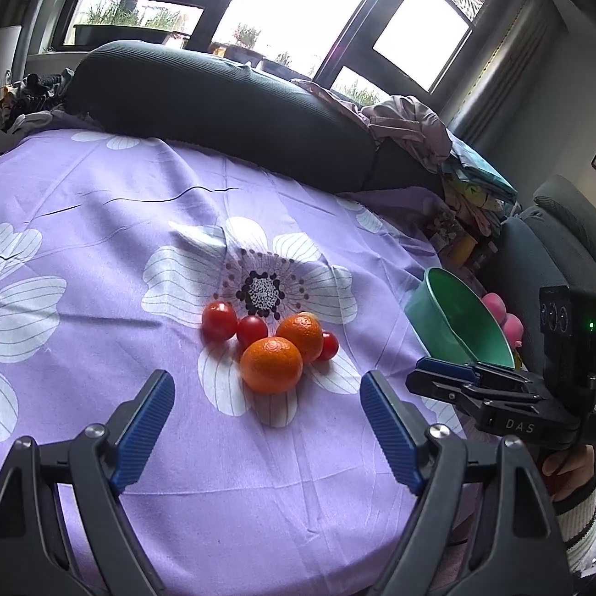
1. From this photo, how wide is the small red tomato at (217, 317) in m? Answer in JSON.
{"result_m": 0.028}
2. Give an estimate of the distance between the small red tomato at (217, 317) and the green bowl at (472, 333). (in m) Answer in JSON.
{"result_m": 0.414}
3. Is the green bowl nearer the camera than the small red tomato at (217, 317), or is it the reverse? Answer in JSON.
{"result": "small red tomato"}
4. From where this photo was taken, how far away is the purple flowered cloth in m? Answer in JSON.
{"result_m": 0.186}
